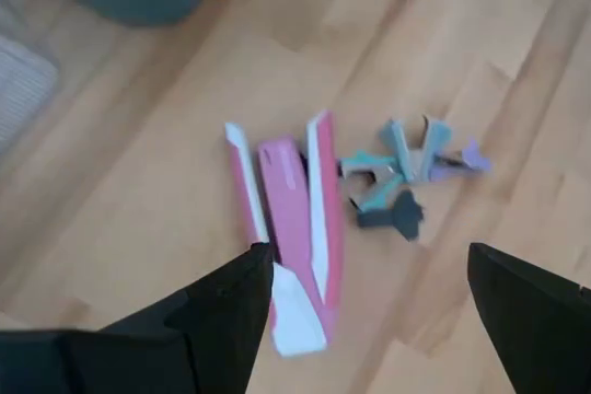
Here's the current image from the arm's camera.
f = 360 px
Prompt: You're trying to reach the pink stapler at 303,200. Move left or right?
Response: left

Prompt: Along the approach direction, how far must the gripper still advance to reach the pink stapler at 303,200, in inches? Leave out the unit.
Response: 5.2

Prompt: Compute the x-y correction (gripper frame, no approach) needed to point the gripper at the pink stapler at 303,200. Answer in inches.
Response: 1.5 left, 1.1 down

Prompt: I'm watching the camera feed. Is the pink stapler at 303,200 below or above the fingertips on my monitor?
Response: above

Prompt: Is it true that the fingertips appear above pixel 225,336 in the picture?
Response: yes

